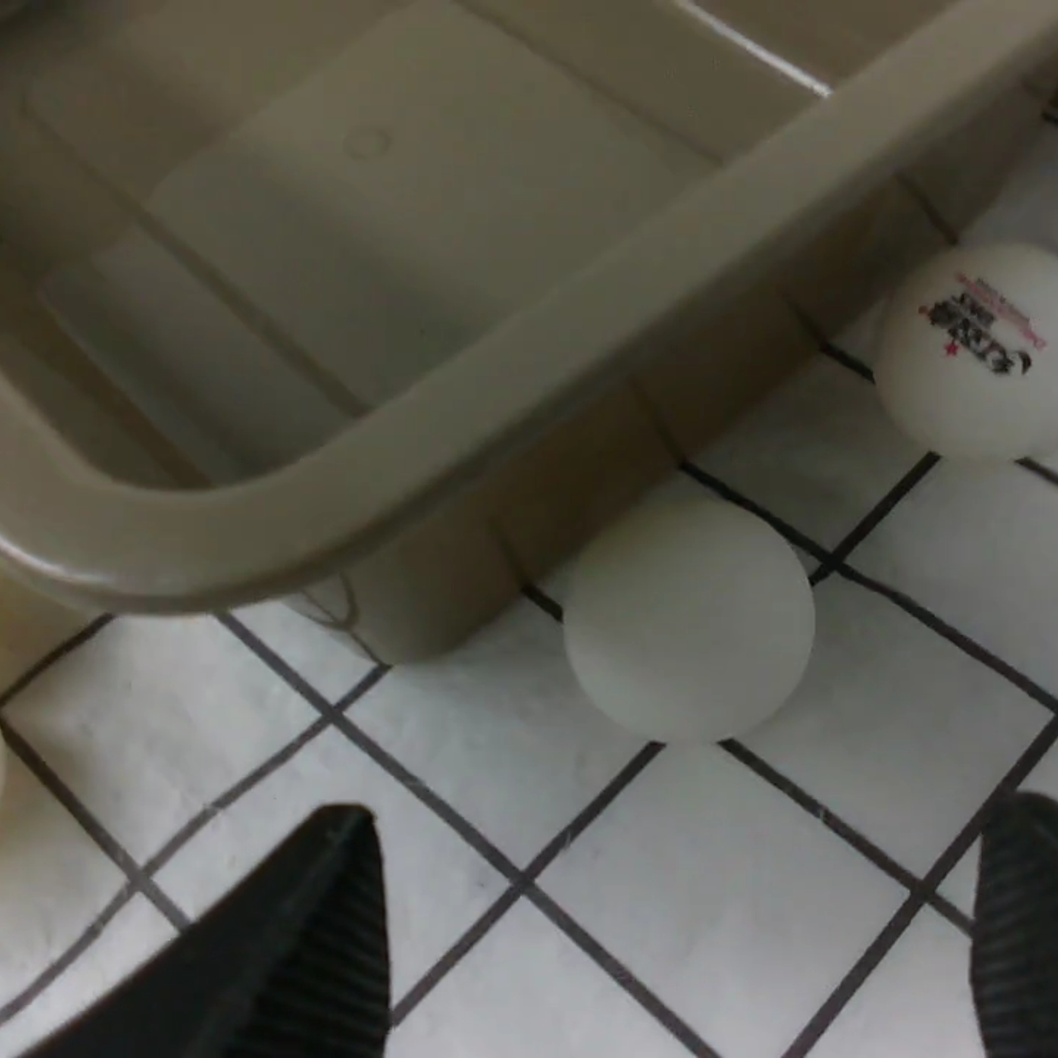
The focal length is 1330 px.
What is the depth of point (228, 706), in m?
0.23
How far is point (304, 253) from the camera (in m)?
0.29
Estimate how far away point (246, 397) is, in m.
0.27
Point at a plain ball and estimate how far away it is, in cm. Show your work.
Pixel: (694, 600)
Edges: (565, 620), (814, 620)
Apparent size = 814 - 565 = 249 px
Physical size ≈ 4.1 cm
Depth = focal length · physical size / apparent size = 1330 · 4.1 / 249 = 21.9 cm
